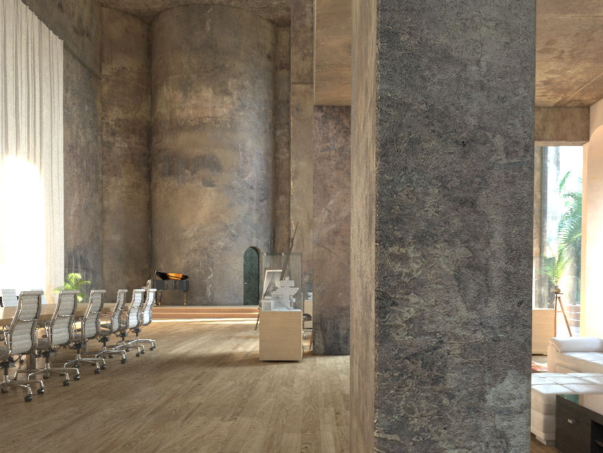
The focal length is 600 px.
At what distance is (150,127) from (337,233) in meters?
17.7

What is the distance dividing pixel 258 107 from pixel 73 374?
18.2 meters

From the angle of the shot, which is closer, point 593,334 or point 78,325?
point 593,334

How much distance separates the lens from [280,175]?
2512 cm

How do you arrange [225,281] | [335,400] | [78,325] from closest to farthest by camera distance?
[335,400]
[78,325]
[225,281]

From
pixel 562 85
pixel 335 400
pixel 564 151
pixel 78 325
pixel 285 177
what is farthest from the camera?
pixel 564 151

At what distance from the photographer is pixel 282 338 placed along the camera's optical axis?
27.4ft

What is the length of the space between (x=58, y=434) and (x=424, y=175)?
3648 mm

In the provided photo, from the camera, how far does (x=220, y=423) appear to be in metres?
4.59

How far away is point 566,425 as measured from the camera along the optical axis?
11.9 ft

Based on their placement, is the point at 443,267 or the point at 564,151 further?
the point at 564,151

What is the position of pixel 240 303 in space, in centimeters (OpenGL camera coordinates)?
(-232, -294, -2303)

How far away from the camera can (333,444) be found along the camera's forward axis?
12.9 ft

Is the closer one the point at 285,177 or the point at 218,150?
the point at 218,150

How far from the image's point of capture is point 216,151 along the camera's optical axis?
76.4 ft

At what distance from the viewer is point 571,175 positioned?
37.9m

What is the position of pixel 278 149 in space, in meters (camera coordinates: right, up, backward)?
(-0.92, 3.10, -25.23)

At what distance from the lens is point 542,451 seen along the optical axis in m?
3.74

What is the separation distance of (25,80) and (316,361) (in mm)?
12960

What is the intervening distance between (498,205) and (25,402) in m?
5.12

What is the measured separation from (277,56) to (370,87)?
80.6ft

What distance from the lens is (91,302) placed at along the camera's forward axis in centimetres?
728

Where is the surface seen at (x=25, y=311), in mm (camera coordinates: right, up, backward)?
(-2586, -797, -5664)
